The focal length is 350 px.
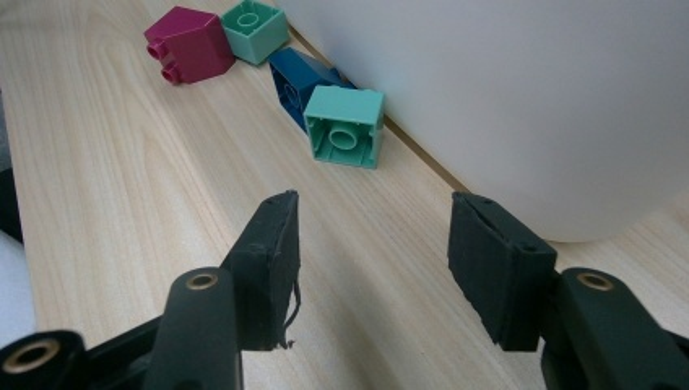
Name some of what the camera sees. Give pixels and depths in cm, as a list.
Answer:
- mint-green square brick (345, 125): 15.5 cm
- magenta brick (190, 44): 19.8 cm
- smaller green brick (254, 30): 20.2 cm
- dark blue brick (299, 77): 16.4 cm

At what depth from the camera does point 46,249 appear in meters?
0.16

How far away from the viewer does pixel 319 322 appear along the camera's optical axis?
0.13m

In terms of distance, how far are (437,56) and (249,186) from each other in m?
0.10

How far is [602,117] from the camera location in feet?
0.29

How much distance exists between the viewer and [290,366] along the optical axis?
0.415ft

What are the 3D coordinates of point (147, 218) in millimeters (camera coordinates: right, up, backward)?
(-92, -11, -165)

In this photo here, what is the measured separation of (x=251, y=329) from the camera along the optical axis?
0.07 m

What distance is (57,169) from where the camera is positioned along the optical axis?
185 millimetres

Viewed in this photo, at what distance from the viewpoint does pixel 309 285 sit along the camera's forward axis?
142 millimetres

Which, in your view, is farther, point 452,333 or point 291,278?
point 452,333

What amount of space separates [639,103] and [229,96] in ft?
0.62

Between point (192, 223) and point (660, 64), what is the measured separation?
0.546 ft

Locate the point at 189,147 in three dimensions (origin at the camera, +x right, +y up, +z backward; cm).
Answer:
(-8.2, 2.5, -18.7)

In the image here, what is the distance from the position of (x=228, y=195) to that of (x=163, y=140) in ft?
0.19

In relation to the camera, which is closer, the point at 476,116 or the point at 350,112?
the point at 476,116

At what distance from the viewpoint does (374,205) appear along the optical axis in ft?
0.53

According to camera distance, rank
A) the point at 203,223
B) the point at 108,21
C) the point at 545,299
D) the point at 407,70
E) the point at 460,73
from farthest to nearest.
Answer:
the point at 108,21 → the point at 203,223 → the point at 407,70 → the point at 460,73 → the point at 545,299
